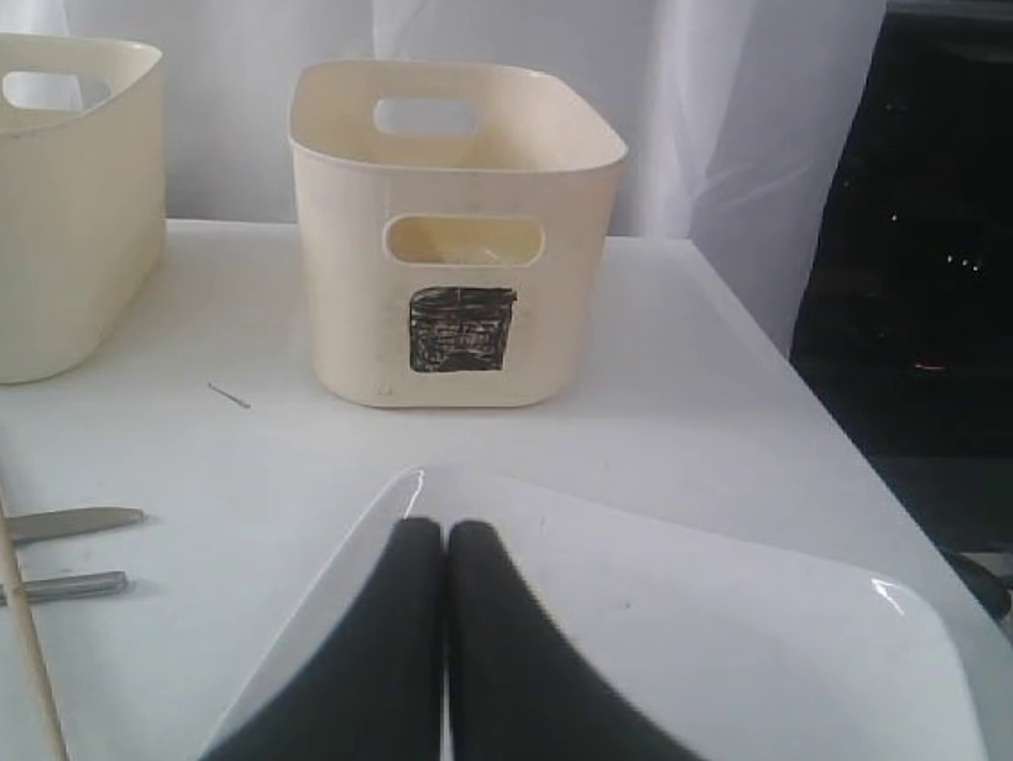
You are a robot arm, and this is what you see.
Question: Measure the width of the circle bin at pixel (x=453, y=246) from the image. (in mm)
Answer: Around 143 mm

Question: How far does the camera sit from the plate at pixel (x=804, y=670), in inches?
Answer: Around 12.9 in

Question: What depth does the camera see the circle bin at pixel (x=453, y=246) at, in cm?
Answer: Around 63.0 cm

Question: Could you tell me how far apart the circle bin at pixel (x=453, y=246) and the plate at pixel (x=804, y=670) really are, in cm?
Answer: Around 37.8 cm

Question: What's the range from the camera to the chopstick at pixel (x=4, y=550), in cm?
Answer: Around 35.5 cm

